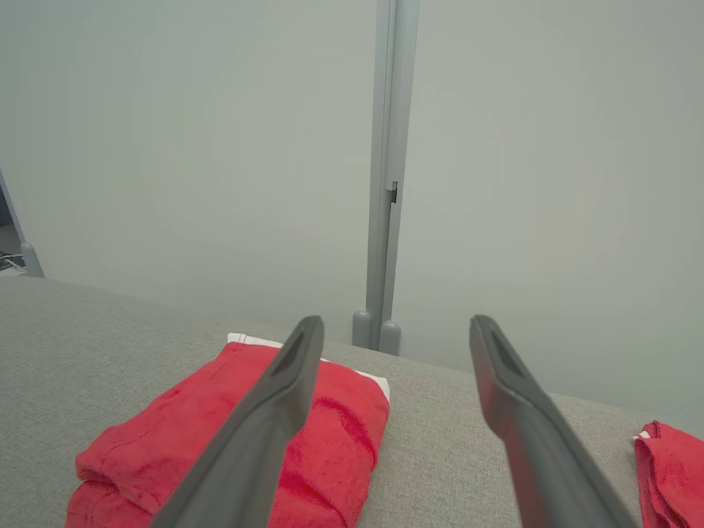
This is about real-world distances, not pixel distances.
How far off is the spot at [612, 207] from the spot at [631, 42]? 0.210 m
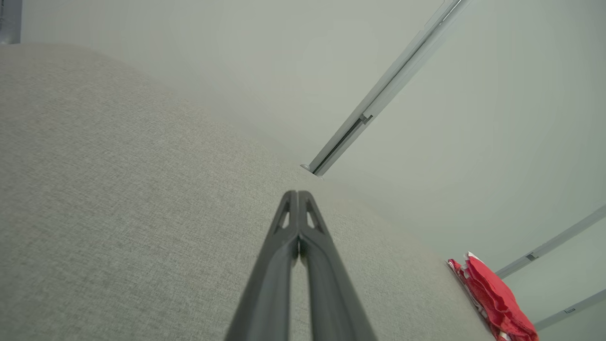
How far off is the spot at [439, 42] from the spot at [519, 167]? 0.553 m
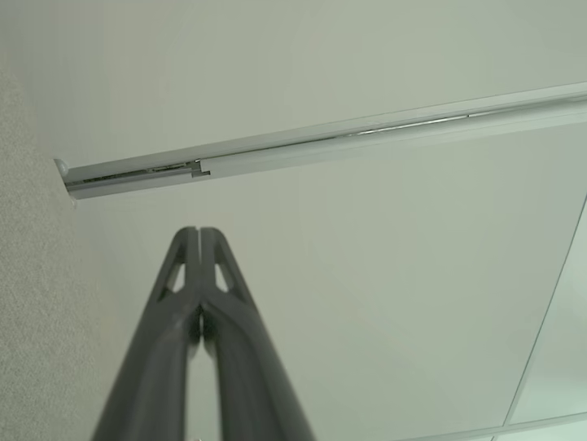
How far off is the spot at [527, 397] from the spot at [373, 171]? 0.998 m
